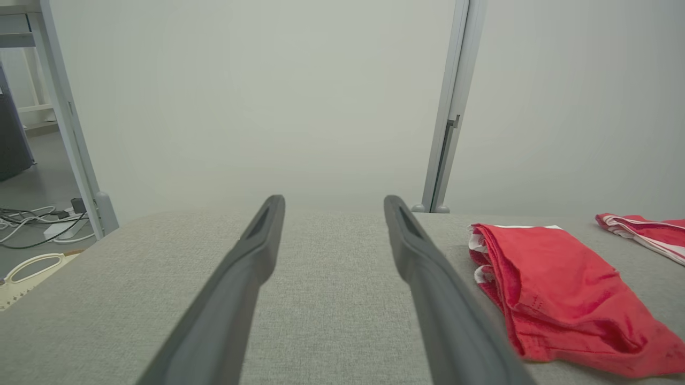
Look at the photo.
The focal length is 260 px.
Q1. Compute the depth of the surface at column 495, row 93 in camera coordinates. I need it in mm.
A1. 659

Q2. what is distance of the garment at pixel column 556, row 293 to the camera
I need it in mm.
A2. 230

Q3. Estimate how far the surface at column 174, row 93 lies from the garment at pixel column 556, row 293 in the physical scene. I need it in mm.
A3. 842

Q4. When you look at this photo, can you tell me which of the two, the surface at column 150, row 221 or the surface at column 621, row 48, is positioned farther away from the camera that took it?
A4. surface at column 621, row 48

